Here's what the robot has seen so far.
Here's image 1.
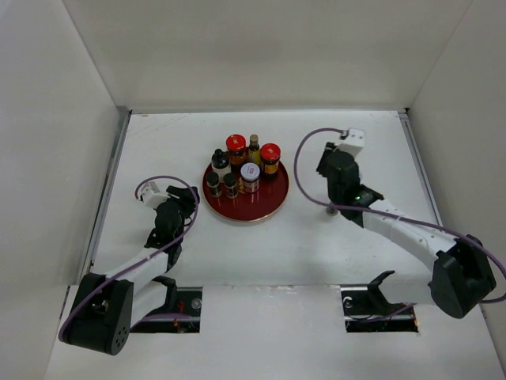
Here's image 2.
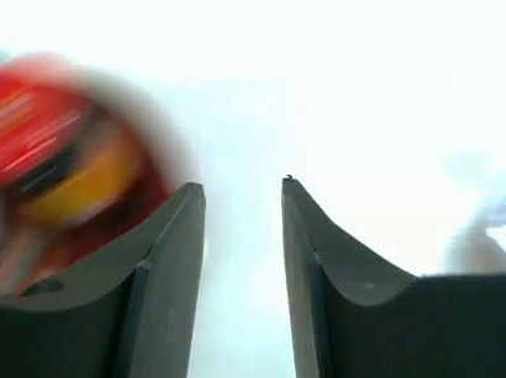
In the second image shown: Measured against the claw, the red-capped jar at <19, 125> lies left.
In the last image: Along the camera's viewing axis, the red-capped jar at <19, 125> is 24cm out.
